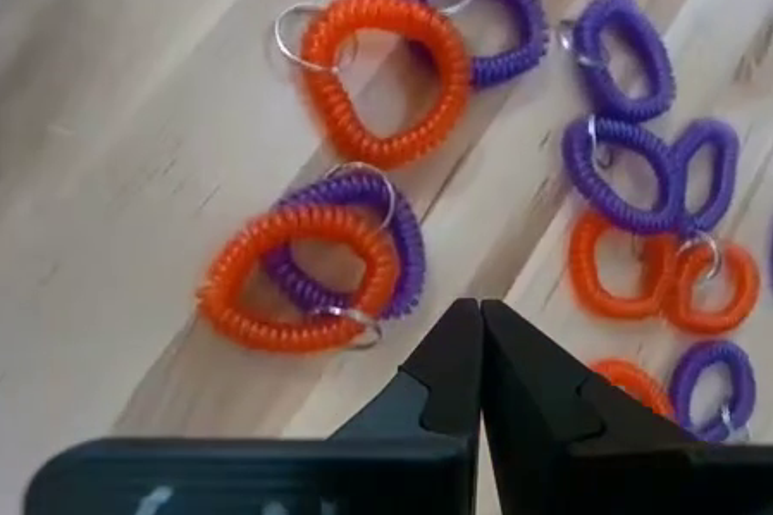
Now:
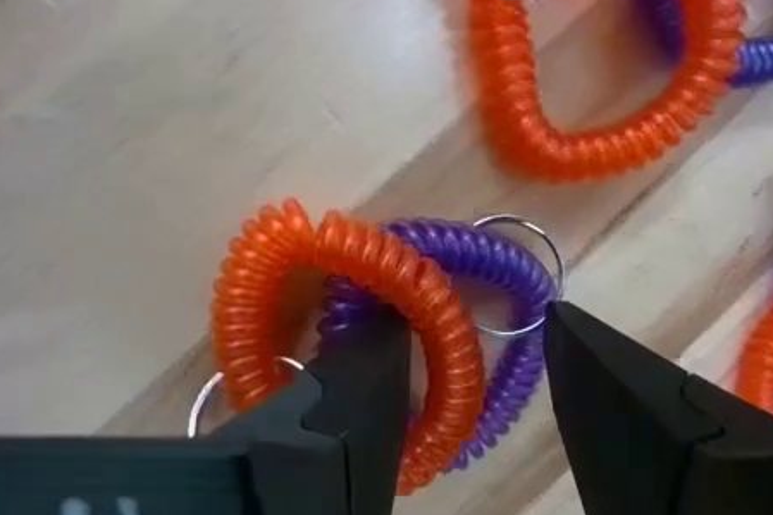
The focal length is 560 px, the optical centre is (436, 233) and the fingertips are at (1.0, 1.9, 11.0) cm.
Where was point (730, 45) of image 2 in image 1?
[465, 65]
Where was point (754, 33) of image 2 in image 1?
[498, 51]
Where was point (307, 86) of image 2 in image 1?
[224, 147]
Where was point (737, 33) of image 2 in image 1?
[466, 58]
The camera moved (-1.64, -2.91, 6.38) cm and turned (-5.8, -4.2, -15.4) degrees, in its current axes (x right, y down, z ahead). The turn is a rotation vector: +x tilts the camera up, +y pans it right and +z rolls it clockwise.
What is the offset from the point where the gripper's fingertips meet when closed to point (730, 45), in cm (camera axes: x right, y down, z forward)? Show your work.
Match in image 1: (465, 65)
Lens distortion: small
With the camera's turn undone = (465, 65) rotated by (5.8, 4.2, 15.4) degrees = (561, 20)
Parallax in x = 561 − 730 = -169 px
Pixels from centre = 561 − 436 = 125 px
Depth = (focal length × move right − pixels from centre × move ahead) ÷ parallax = (560 × (-1.64) − 125 × 6.38) ÷ (-169) = (-918.4 − 797.5) ÷ (-169) = -1715.9 ÷ (-169) = 10.2 cm
Right of the camera = (x − centre x) × depth ÷ focal length = (730 − 436) × 10.2 ÷ 560 = 5.4 cm
Down from the camera = (y − centre y) × depth ÷ focal length = (45 − 233) × 10.2 ÷ 560 = -3.4 cm
From the fingertips = (right, down, depth) − fingertips = (5.4, -3.4, 10.2) − (1.0, 1.9, 11.0) = (4.4, -5.3, -0.8) cm
If I closed now, would that point be between the fingertips? no
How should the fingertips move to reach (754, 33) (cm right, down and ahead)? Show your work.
Match in image 1: (498, 51)
Lens distortion: small
With the camera's turn undone = (498, 51) rotated by (5.8, 4.2, 15.4) degrees = (599, 14)
Parallax in x = 599 − 754 = -155 px
Pixels from centre = 599 − 436 = 163 px
Depth = (focal length × move right − pixels from centre × move ahead) ÷ parallax = (560 × (-1.64) − 163 × 6.38) ÷ (-155) = (-918.4 − 1039.94) ÷ (-155) = -1958.34 ÷ (-155) = 12.6 cm
Right of the camera ≈ 7.3 cm
Down from the camera ≈ -4.6 cm
From the fingertips = (right, down, depth) − fingertips = (7.3, -4.6, 12.6) − (1.0, 1.9, 11.0) = (6.3, -6.5, 1.6) cm
If I closed now, would that point be between the fingertips? no
